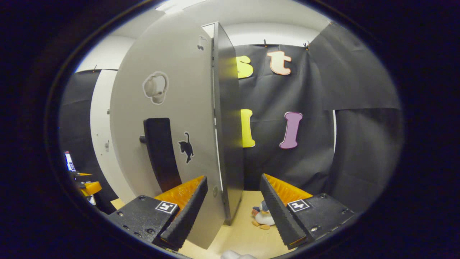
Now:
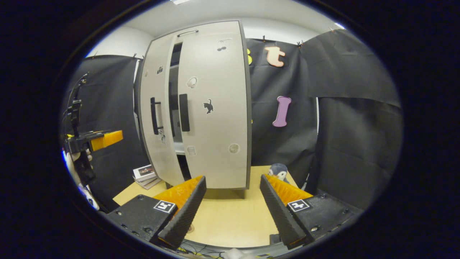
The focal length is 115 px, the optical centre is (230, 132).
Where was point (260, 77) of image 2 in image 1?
[263, 90]
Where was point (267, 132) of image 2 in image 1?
[273, 155]
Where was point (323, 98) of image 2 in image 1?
[341, 111]
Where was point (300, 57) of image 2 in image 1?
[309, 61]
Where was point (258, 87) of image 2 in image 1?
[262, 102]
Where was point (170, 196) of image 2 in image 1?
on the gripper
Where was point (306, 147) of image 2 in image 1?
[319, 169]
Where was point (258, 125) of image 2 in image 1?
[262, 147]
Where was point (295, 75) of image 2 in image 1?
[306, 84]
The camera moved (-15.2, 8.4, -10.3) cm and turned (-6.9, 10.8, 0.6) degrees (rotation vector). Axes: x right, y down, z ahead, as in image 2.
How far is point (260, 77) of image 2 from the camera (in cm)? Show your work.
Match in image 1: (263, 90)
Lens distortion: too large to triangulate
Depth by eye ≈ 83.4 cm
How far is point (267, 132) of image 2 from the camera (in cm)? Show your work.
Match in image 1: (273, 155)
Lens distortion: too large to triangulate
Depth by eye ≈ 92.5 cm
